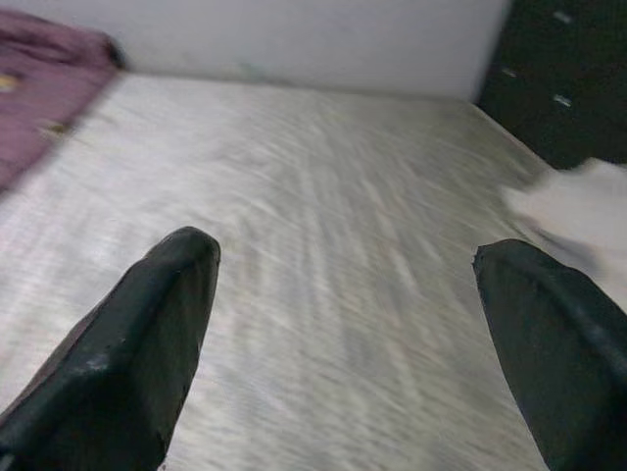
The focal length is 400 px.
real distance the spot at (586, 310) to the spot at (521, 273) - 16mm
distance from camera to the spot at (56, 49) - 1142mm
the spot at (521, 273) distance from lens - 82mm
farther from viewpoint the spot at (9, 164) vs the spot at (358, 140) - the spot at (358, 140)
